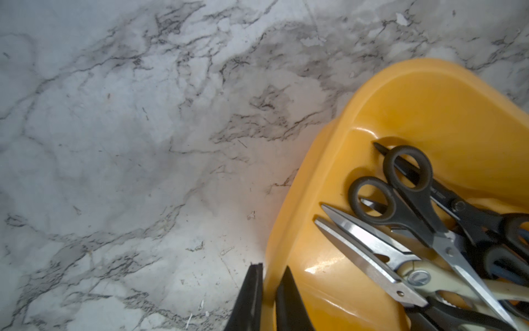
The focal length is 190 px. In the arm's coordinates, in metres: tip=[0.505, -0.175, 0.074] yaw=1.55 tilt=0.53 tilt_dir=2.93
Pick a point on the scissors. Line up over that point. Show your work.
Scissors: pixel (414, 215)
Going straight down, the gripper lands at: (259, 239)
Offset right in the picture ≈ 0.110 m
Offset up in the picture ≈ 0.020 m
Picture right, in the arm's axes = (cos(yaw), sin(yaw)) = (cos(1.55), sin(1.55)) = (0.021, 1.000)
Picture up, in the arm's axes = (-sin(yaw), cos(yaw)) = (-1.000, 0.021)
Move = offset right · picture right + offset up · picture up = 0.110 · (0.021, 1.000) + 0.020 · (-1.000, 0.021) = (-0.018, 0.110) m
Goal = tip + move = (0.505, -0.175) + (-0.018, 0.110) = (0.487, -0.065) m
Length of the move = √((-0.018)² + 0.110²) = 0.111 m
Lined up before moving (within 0.02 m)? 0.111 ≥ 0.02, so no
